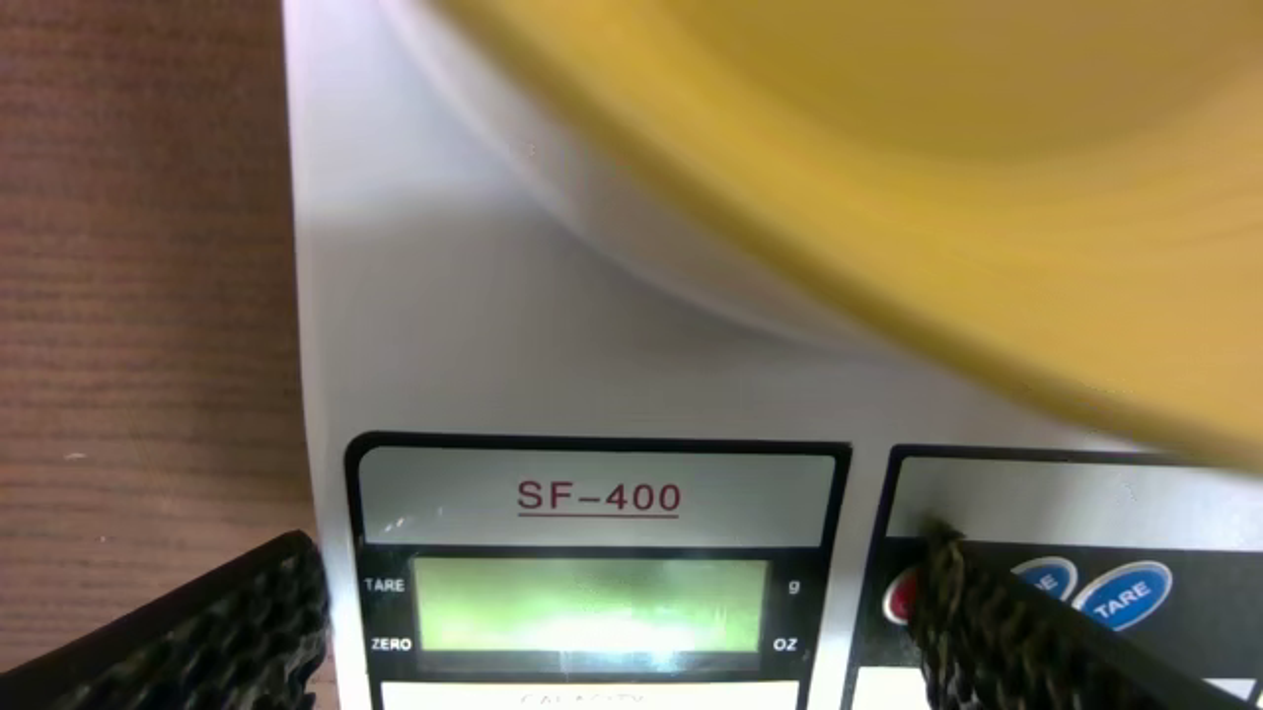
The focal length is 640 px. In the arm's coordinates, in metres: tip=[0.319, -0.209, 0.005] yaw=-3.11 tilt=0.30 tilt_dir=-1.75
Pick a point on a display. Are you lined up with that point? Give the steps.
Display: pixel (668, 608)
Where the gripper would land: (630, 582)
Error right in the image ≈ 0.005 m
Error up in the image ≈ -0.004 m
Image right, in the arm's axes = (cos(yaw), sin(yaw)) = (cos(-3.11), sin(-3.11)) = (-1.000, -0.032)
Image up, in the arm's axes = (-sin(yaw), cos(yaw)) = (0.032, -1.000)
Move = error right * image right + error up * image up = 0.005 * (-1.000, -0.032) + (-0.004) * (0.032, -1.000) = (-0.005, 0.004) m
New position = tip + move = (0.319, -0.209) + (-0.005, 0.004) = (0.314, -0.205) m
Length of the move = sqrt((-0.005)^2 + 0.004^2) = 0.006 m
Lined up (within 0.02 m)? 0.006 < 0.02, so yes
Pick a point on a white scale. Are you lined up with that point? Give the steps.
White scale: pixel (606, 462)
Where the gripper would land: (630, 582)
Error right in the image ≈ -0.004 m
Error up in the image ≈ 0.020 m
Image right, in the arm's axes = (cos(yaw), sin(yaw)) = (cos(-3.11), sin(-3.11)) = (-1.000, -0.032)
Image up, in the arm's axes = (-sin(yaw), cos(yaw)) = (0.032, -1.000)
Move = error right * image right + error up * image up = -0.004 * (-1.000, -0.032) + 0.020 * (0.032, -1.000) = (0.005, -0.020) m
New position = tip + move = (0.319, -0.209) + (0.005, -0.020) = (0.324, -0.229) m
Length of the move = sqrt(0.005^2 + (-0.020)^2) = 0.021 m
Lined up (within 0.02 m)? 0.021 >= 0.02, so no
